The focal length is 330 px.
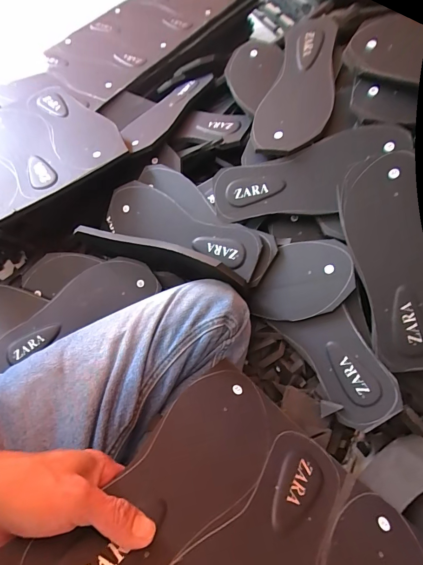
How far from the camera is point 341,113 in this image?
434 mm

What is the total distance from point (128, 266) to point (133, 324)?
13.1 centimetres

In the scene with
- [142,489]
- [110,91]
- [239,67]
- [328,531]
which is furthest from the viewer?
[110,91]

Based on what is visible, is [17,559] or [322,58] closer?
[17,559]

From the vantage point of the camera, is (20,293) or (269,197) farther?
(20,293)

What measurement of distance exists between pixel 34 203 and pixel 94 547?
0.409 metres

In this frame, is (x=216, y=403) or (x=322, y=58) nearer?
(x=216, y=403)

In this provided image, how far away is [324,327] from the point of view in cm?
41.6

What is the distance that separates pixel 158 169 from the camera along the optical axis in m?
0.513

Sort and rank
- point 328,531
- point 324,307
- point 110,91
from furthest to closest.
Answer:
point 110,91, point 324,307, point 328,531

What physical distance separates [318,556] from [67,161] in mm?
555

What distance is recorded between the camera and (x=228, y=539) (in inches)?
9.86

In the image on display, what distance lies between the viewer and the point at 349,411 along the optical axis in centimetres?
38.4

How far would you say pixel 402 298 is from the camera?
1.226 feet

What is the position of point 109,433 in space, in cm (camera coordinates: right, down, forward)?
(-10.1, 14.9, 32.6)

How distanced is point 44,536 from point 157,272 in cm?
32.9

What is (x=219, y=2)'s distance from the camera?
714mm

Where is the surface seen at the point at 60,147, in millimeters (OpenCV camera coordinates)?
(-236, -210, 514)

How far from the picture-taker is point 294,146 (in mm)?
435

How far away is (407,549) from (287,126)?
0.475 m

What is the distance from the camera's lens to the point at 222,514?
0.261m

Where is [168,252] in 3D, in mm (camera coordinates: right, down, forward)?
(-53, -36, 400)

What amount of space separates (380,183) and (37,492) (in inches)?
17.27
